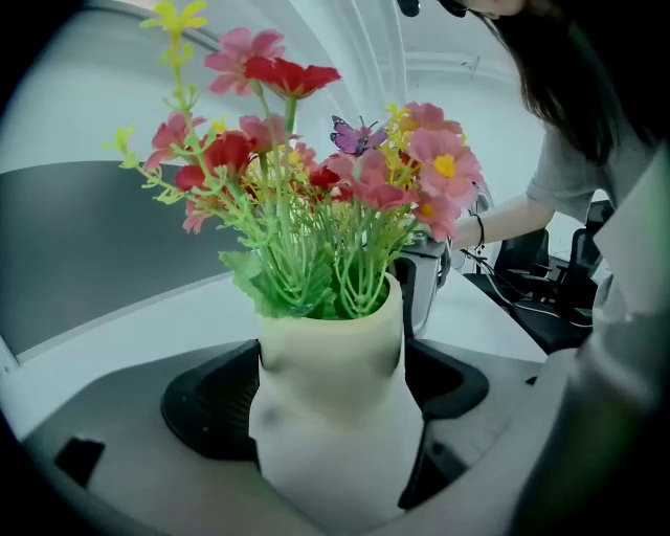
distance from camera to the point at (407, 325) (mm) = 106
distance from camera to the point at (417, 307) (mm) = 116
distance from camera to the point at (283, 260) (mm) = 88
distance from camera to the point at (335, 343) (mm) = 76
